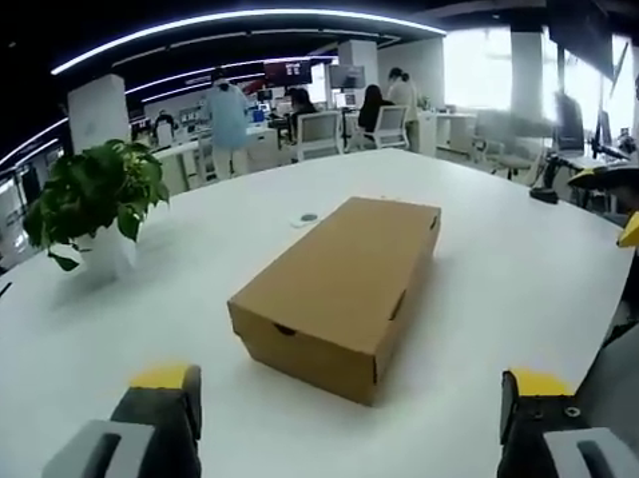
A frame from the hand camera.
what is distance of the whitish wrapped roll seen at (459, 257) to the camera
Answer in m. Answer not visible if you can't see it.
not visible

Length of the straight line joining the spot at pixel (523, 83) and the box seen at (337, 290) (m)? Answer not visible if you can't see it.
4.882

